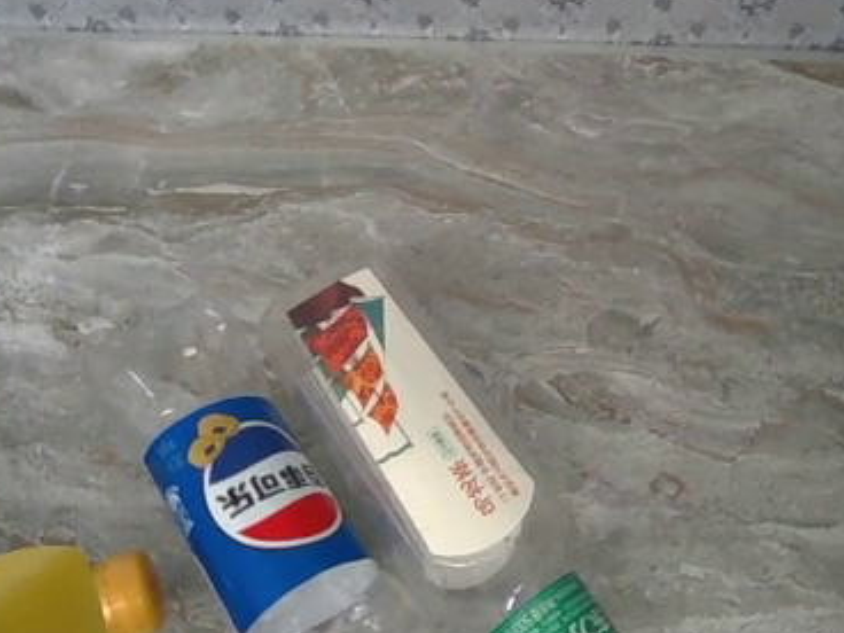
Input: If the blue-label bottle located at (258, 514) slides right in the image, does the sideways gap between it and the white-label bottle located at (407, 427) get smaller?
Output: Yes
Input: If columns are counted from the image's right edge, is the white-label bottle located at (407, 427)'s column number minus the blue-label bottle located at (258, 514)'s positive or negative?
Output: Negative
